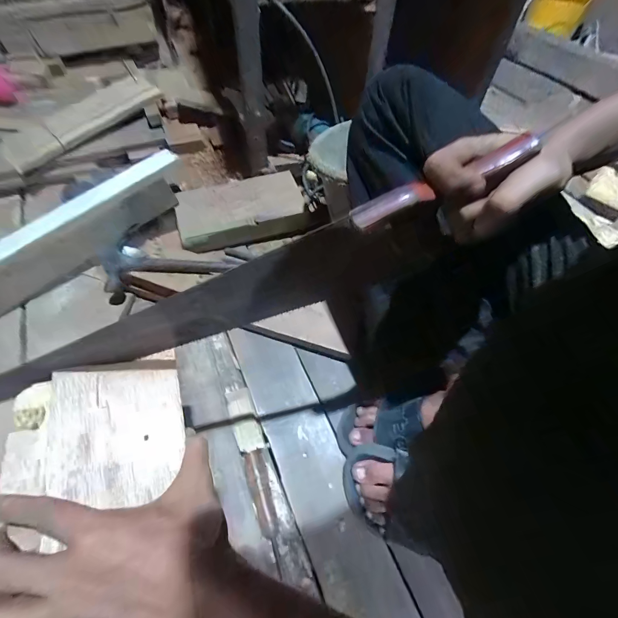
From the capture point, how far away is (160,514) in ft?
0.753

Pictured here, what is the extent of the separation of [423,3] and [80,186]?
0.856 metres

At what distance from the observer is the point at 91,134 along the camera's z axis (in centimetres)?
76.2

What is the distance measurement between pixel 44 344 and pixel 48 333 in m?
0.022

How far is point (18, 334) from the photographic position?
586 millimetres

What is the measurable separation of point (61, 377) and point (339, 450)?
37.8 centimetres

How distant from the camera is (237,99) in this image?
976 mm

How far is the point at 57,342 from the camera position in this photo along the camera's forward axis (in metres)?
0.580

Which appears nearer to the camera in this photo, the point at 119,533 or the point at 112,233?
the point at 119,533

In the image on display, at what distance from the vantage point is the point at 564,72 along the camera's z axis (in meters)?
1.465

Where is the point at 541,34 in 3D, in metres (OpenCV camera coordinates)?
(1.050, -1.239, 1.402)

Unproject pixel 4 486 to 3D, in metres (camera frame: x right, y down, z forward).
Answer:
(-0.224, 0.130, 0.228)

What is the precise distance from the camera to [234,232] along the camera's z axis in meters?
0.667

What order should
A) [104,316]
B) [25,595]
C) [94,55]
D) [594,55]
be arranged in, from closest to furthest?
1. [25,595]
2. [104,316]
3. [94,55]
4. [594,55]

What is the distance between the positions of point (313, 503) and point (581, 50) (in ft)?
7.077

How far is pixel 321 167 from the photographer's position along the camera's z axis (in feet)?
1.698

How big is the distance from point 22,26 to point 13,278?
91.0 cm

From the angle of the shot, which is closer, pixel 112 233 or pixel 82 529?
pixel 82 529

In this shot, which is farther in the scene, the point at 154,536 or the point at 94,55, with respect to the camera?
the point at 94,55

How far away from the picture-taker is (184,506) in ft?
0.793

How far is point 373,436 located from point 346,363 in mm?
135

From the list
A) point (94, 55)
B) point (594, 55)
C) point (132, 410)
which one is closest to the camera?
point (132, 410)

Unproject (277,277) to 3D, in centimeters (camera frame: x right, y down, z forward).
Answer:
(-2.9, -2.9, 28.3)
